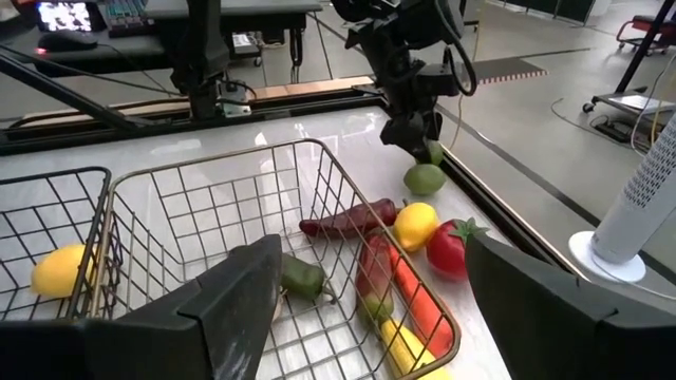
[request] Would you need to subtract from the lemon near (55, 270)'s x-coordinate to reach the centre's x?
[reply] No.
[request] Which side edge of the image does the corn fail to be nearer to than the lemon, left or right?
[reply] Left.
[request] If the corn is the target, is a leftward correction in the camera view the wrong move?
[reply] Yes.
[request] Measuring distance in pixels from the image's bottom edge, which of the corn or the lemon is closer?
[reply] The corn.
